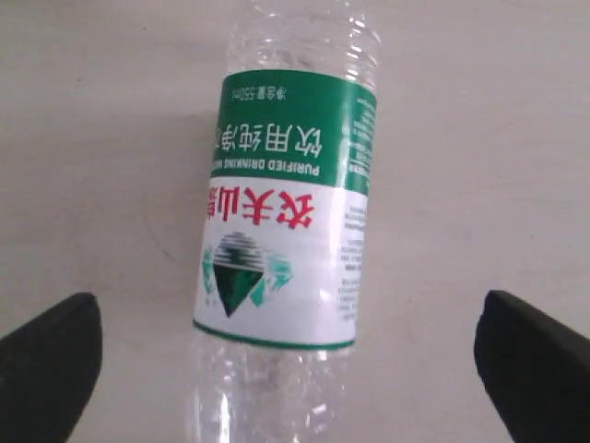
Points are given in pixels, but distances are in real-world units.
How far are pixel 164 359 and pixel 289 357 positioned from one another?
8.4 cm

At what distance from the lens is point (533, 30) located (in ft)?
0.742

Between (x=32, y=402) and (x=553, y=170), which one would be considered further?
(x=553, y=170)

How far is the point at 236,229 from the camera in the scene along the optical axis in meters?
0.152

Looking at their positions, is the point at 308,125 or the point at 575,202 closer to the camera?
the point at 308,125

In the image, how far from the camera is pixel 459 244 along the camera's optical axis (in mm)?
215

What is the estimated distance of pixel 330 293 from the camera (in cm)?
15.1

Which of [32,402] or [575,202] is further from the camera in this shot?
[575,202]

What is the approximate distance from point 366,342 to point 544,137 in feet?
0.428

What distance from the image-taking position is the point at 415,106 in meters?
0.221

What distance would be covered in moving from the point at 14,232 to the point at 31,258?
0.015 meters

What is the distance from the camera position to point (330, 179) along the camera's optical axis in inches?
6.07

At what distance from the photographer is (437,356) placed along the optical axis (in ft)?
0.688

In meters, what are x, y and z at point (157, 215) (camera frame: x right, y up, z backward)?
(-0.064, -0.006, -0.212)

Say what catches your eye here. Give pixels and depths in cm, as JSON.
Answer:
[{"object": "green-capped bottle", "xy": [281, 231], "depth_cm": 14.9}]

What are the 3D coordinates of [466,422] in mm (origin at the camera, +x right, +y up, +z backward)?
(78, -99, -207)

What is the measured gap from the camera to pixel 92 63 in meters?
0.218

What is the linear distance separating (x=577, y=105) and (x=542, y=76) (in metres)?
0.022
